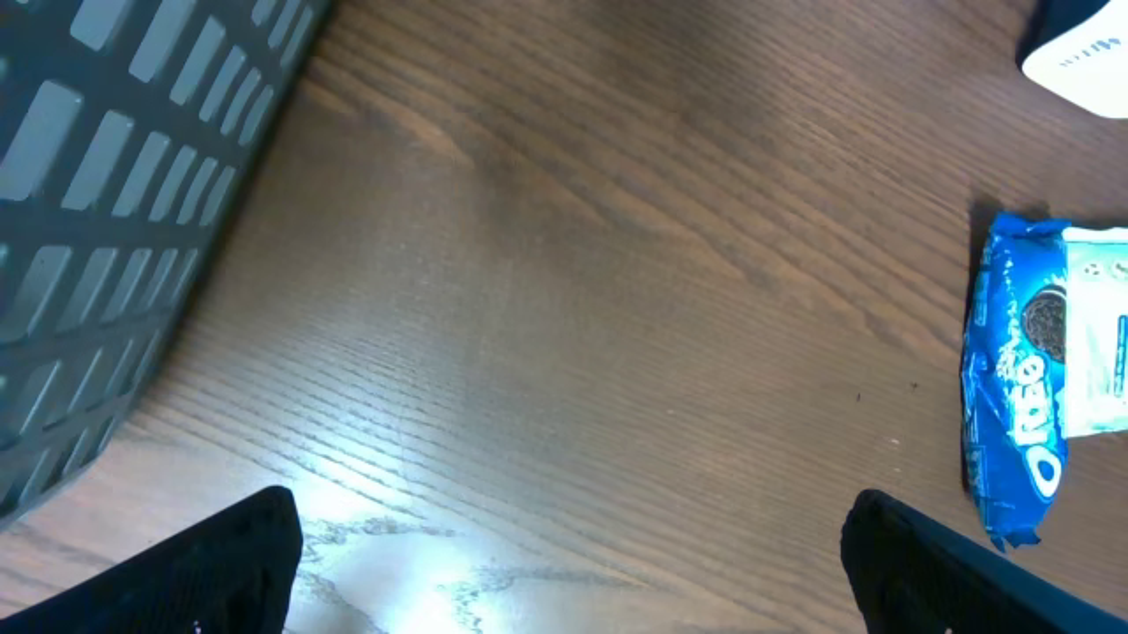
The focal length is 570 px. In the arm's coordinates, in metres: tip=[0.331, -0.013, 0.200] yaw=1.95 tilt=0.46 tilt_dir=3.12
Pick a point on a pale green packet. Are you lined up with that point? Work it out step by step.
Pale green packet: pixel (1095, 247)
Spot straight below the gripper: (489, 370)
Offset right in the picture ≈ 0.361 m
Offset up in the picture ≈ 0.072 m
Picture right, in the arm's axes = (cos(yaw), sin(yaw)) = (cos(1.95), sin(1.95)) = (-0.370, 0.929)
Picture up, in the arm's axes = (-sin(yaw), cos(yaw)) = (-0.929, -0.370)
Move = offset right × picture right + offset up × picture up = 0.361 × (-0.370, 0.929) + 0.072 × (-0.929, -0.370) = (-0.200, 0.309) m
New position = tip + move = (0.331, -0.013) + (-0.200, 0.309) = (0.131, 0.296) m
Distance to move = √((-0.200)² + 0.309²) = 0.368 m
Lined up (within 0.02 m)? 0.368 ≥ 0.02, so no
